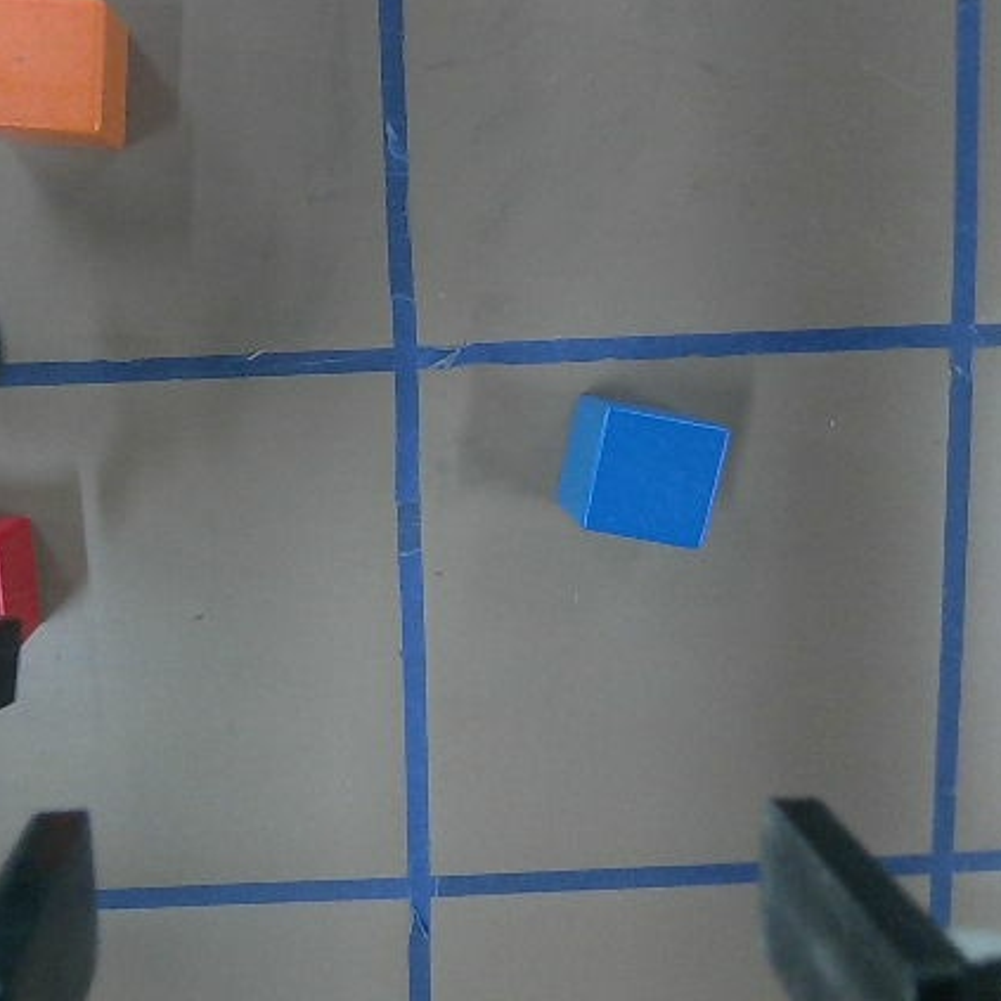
Q1. Could you estimate how far the blue block is from the camera in cm? Roughly is fine. Tell me briefly.
A1. Looks like 42 cm.

Q2. Width of the blue block please. Answer in cm. Roughly is fine. Tell me briefly.
A2. Just about 6 cm.

